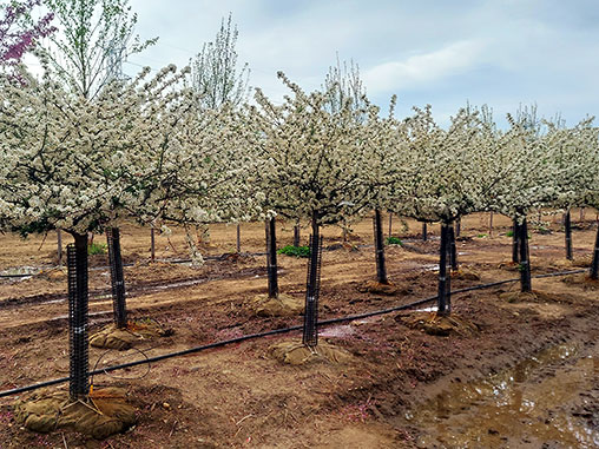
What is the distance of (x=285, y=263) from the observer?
65.4 feet

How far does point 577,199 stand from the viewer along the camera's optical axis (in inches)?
586

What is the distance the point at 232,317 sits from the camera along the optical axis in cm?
1109

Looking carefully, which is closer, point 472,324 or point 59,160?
point 59,160

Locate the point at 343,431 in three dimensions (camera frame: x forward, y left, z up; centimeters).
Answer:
(620, -60, -283)

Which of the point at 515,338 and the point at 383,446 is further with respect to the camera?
the point at 515,338

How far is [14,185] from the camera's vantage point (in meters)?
4.60

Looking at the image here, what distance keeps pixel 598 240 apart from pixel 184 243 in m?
18.3

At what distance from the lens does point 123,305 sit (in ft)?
30.7

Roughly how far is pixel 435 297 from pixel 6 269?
1534 cm

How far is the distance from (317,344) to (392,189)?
3230 mm

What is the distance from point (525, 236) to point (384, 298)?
13.7 ft

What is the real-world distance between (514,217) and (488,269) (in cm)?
860

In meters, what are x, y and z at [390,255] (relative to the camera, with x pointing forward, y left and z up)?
(22.48, -4.48, -1.51)

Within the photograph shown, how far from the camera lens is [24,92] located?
4898mm

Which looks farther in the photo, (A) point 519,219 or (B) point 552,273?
(B) point 552,273

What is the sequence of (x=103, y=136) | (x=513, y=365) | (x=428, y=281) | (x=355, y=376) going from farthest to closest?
(x=428, y=281)
(x=513, y=365)
(x=355, y=376)
(x=103, y=136)

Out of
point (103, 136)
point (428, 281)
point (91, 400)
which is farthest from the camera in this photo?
point (428, 281)

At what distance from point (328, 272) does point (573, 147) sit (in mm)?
9154

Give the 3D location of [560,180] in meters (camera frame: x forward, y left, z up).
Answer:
(13.05, -7.33, 1.23)

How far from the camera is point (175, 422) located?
585 centimetres

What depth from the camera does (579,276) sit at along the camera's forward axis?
16135mm

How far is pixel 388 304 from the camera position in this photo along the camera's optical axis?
12.8 m
